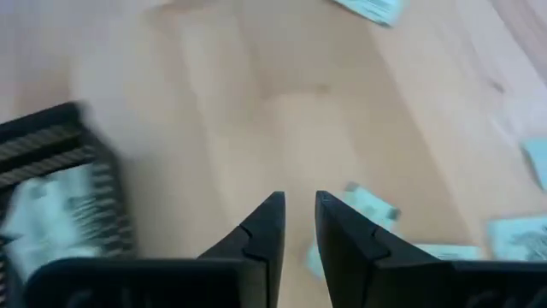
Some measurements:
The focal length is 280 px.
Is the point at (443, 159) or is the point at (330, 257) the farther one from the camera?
the point at (443, 159)

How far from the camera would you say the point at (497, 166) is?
The camera is 17.9 cm from the point at (497, 166).

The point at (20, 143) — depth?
Estimated at 16.0 cm.

